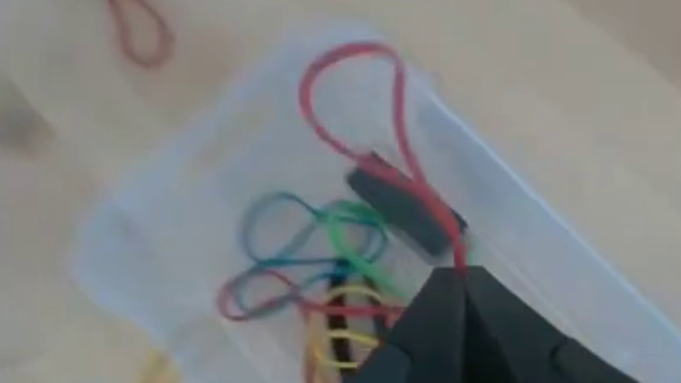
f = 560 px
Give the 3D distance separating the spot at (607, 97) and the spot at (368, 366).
9.5 in
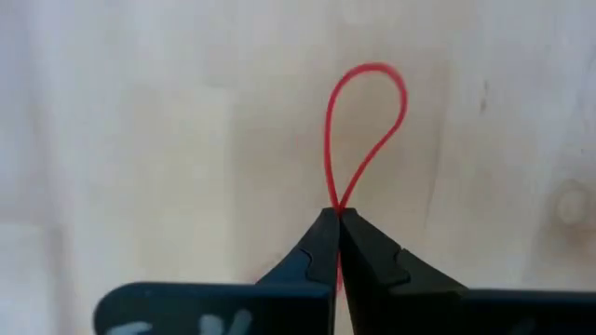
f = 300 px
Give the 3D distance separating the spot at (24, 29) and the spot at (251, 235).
5.6 in
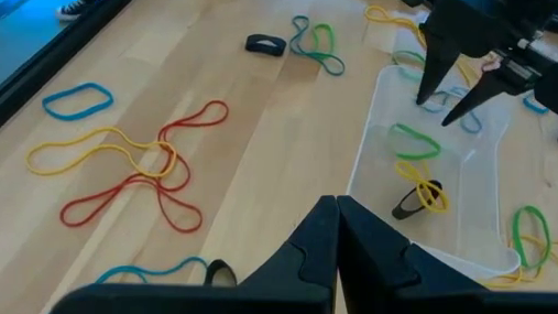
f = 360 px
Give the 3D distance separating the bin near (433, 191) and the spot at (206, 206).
8.9 in
